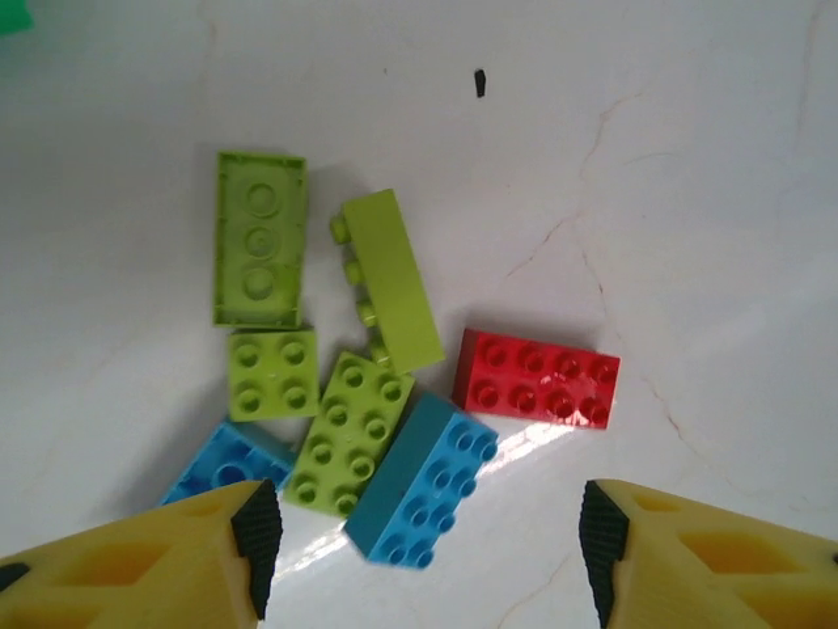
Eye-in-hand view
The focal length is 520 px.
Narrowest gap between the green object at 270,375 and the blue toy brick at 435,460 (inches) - 1.3 inches
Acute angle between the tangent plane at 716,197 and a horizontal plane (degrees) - 0°
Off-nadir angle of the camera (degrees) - 12°
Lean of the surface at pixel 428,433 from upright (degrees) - 29°
